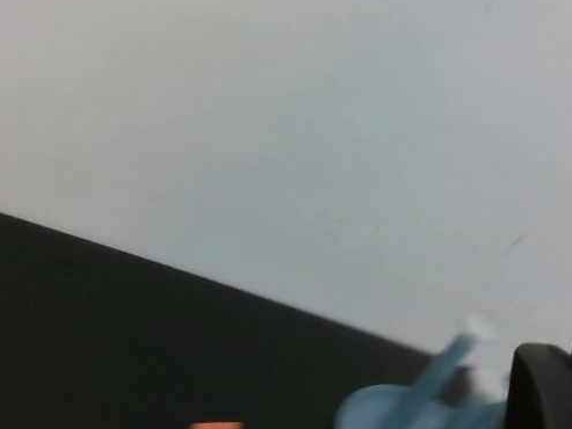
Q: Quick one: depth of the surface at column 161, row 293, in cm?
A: 70
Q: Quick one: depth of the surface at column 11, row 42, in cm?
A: 62
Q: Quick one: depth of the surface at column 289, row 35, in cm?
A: 63
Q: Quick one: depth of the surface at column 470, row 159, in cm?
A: 70
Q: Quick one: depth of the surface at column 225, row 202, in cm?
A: 71
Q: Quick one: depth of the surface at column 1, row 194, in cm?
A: 69
